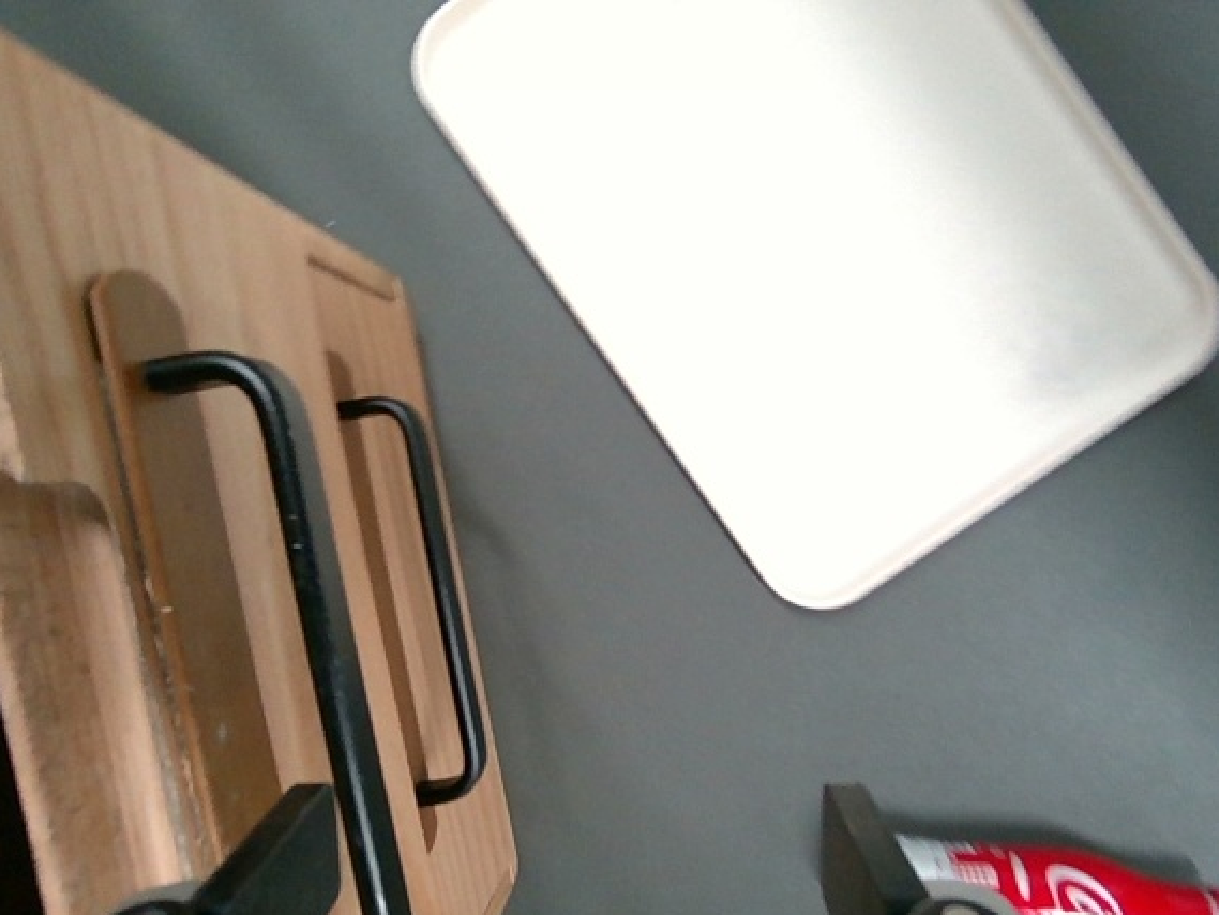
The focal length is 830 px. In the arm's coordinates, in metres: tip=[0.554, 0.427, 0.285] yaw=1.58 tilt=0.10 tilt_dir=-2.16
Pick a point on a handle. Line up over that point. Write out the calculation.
Handle: pixel (301, 498)
Where the gripper would land: (656, 571)
Error right in the image: about -0.077 m
Error up in the image: about 0.055 m
Image right, in the arm's axes = (cos(yaw), sin(yaw)) = (cos(1.58), sin(1.58)) = (-0.009, 1.000)
Image up, in the arm's axes = (-sin(yaw), cos(yaw)) = (-1.000, -0.009)
Move = error right * image right + error up * image up = -0.077 * (-0.009, 1.000) + 0.055 * (-1.000, -0.009) = (-0.054, -0.077) m
Target = tip + move = (0.554, 0.427) + (-0.054, -0.077) = (0.500, 0.350) m
Length of the move = sqrt((-0.054)^2 + (-0.077)^2) = 0.094 m
Lined up before moving (within 0.02 m)? 0.094 >= 0.02, so no
